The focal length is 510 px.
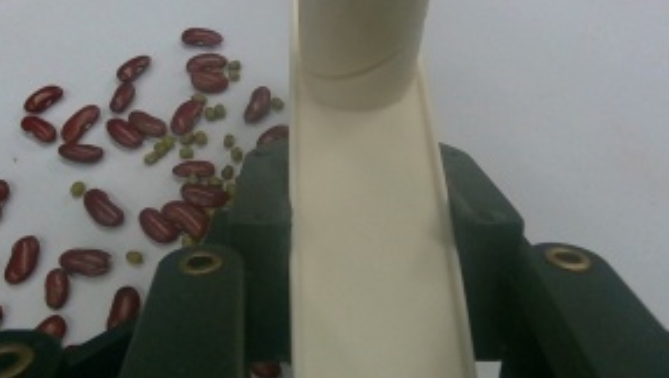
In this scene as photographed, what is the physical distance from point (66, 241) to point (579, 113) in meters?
0.206

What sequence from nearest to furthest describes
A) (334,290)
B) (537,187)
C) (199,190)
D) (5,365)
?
1. (5,365)
2. (334,290)
3. (199,190)
4. (537,187)

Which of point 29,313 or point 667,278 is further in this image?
point 667,278

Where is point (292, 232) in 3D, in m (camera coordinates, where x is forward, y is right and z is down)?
(0.082, -0.007, 0.007)

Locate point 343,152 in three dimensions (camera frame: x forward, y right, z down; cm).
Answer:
(9.1, 0.2, -0.6)

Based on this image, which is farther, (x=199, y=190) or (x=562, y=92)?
(x=562, y=92)

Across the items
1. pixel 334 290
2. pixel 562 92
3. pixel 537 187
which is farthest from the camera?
pixel 562 92

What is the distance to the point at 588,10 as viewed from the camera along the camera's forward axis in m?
0.259

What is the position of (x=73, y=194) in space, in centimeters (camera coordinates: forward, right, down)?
(16.8, -8.9, 0.2)

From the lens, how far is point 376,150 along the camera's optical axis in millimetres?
91

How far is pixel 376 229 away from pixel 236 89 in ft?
0.446

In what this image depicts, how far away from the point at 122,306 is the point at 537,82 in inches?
7.46

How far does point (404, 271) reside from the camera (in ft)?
0.261

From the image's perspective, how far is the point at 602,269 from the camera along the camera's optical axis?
0.237 ft

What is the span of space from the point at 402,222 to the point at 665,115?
19.8 centimetres

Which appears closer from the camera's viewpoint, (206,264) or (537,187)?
(206,264)

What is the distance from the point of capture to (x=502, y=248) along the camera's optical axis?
80mm

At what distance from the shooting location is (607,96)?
0.227 m

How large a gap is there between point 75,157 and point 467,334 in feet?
0.501

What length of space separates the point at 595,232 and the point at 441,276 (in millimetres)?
134

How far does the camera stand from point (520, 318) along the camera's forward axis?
76 mm

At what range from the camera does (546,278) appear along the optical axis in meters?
0.070

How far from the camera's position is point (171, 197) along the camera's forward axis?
0.569 feet
